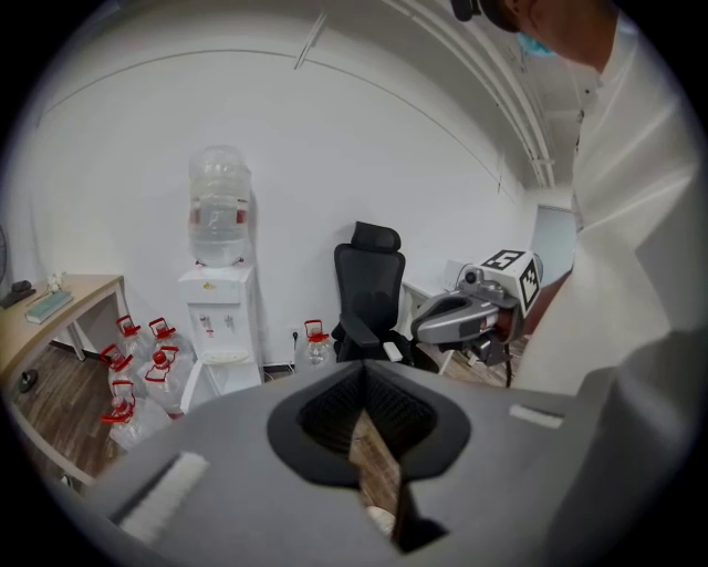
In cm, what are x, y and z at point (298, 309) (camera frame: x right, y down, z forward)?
(-36.6, 18.2, 104.6)

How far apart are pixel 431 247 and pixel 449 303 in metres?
1.254

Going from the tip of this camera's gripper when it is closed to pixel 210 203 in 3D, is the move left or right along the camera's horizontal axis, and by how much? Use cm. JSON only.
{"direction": "left", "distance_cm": 56.0}

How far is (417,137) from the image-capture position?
965 mm

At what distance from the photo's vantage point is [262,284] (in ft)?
2.977

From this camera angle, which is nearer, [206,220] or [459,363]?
[206,220]

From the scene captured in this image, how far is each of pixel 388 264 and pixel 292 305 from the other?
0.679m

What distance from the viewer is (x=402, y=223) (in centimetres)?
113.9

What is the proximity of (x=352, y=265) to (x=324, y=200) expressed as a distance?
0.408m

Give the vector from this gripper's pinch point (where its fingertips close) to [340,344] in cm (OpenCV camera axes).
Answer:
(-9.5, 33.4, 86.7)

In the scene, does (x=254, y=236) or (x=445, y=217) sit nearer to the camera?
(x=254, y=236)

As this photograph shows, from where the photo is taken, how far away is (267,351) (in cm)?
104.6

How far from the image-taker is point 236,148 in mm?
487

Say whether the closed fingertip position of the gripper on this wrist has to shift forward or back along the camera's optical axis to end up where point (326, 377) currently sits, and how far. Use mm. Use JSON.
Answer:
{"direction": "back", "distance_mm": 27}

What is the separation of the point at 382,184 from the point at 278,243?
74.7 centimetres

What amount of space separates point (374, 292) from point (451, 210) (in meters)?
1.043

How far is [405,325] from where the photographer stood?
1.405m

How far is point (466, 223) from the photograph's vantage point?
1.410 metres

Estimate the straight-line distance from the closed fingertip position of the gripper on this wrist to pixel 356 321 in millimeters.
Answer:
595

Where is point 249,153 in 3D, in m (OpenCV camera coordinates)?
(-0.545, -0.667, 0.653)

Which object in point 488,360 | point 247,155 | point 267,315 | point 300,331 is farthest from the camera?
point 300,331

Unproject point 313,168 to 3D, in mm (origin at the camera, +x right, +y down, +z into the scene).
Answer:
(-227, -628, 812)

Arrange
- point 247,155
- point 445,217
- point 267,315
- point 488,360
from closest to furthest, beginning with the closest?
point 488,360, point 247,155, point 267,315, point 445,217

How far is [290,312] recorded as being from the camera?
3.388ft

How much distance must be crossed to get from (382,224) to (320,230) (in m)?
0.421

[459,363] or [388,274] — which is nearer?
[388,274]

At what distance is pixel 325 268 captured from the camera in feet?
3.398
